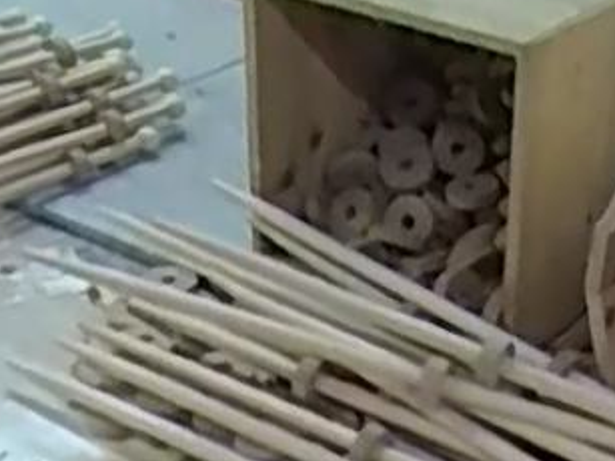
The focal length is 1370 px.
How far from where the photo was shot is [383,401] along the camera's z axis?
0.71 meters

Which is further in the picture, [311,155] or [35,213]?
[35,213]

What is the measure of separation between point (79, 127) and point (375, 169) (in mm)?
229

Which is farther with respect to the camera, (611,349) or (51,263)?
(51,263)

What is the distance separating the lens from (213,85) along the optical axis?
45.78 inches

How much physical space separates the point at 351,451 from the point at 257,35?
243mm

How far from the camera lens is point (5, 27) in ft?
3.73

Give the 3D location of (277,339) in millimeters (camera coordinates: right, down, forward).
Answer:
(-16, 60, 762)

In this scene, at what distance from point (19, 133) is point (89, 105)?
54mm

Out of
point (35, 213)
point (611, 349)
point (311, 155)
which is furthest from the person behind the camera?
point (35, 213)

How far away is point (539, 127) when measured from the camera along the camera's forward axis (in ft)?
2.30

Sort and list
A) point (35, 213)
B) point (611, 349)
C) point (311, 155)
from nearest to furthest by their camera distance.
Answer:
point (611, 349) < point (311, 155) < point (35, 213)

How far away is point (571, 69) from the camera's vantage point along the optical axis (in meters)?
0.71

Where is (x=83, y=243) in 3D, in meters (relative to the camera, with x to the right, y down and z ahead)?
(-0.145, 0.008, 0.921)

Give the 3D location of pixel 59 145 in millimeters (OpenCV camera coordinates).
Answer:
(-174, -61, 997)

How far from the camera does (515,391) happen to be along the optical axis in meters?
0.65

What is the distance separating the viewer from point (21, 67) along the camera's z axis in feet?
3.48

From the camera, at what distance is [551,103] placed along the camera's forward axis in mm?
701

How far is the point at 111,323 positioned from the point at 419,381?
0.22 metres

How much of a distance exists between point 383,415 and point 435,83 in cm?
26.4

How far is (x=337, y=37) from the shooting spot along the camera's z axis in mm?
810

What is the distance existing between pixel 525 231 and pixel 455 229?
0.427 feet
